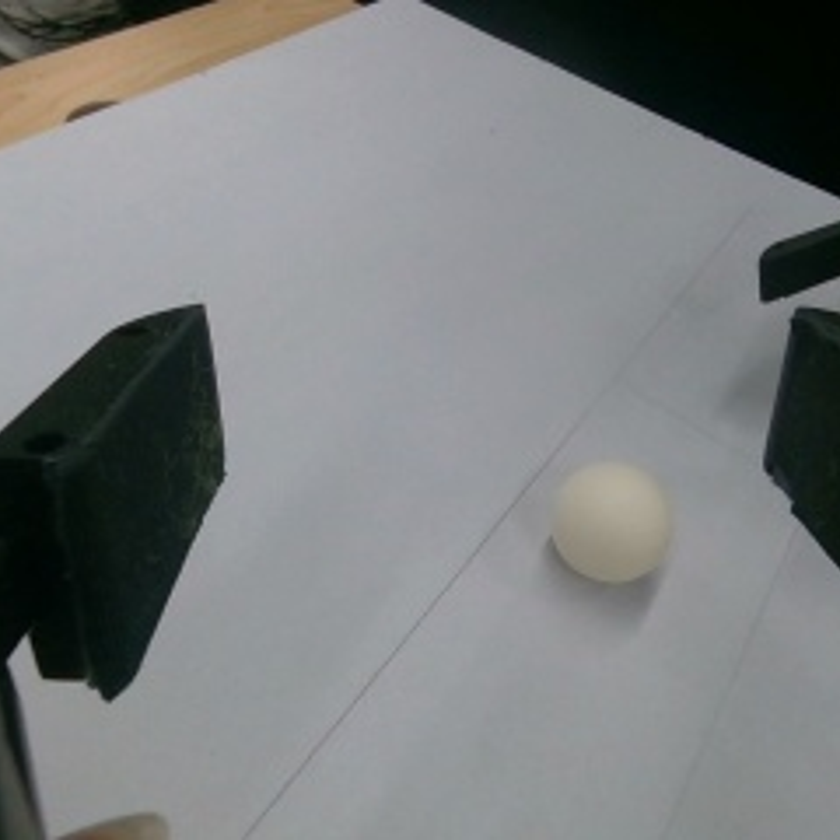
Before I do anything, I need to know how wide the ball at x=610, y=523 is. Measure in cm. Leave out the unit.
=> 4.0
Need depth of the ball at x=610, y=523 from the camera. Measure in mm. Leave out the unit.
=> 237
